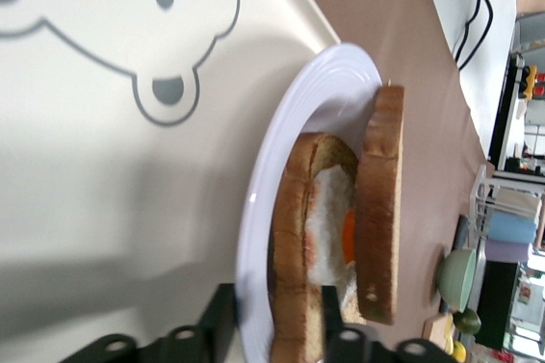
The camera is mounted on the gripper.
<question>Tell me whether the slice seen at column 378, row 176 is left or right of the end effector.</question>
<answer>Compared with the jaws, the slice seen at column 378, row 176 is off to the right.</answer>
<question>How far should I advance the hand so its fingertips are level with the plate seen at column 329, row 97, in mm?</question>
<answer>To be level with the plate seen at column 329, row 97, the gripper must still advance 59 millimeters.</answer>
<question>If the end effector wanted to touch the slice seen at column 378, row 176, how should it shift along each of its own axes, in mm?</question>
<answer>In the gripper's frame, the offset from the fingertips to the slice seen at column 378, row 176 is 50 millimeters to the right, 61 millimeters up and 32 millimeters forward.</answer>
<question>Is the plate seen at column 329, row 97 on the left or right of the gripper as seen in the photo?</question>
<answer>For alignment with the plate seen at column 329, row 97, the direction of travel is right.</answer>
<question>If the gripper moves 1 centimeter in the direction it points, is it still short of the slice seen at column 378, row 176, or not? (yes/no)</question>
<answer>yes</answer>
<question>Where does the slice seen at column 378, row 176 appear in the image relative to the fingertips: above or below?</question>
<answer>In the image, the slice seen at column 378, row 176 is above the fingertips.</answer>
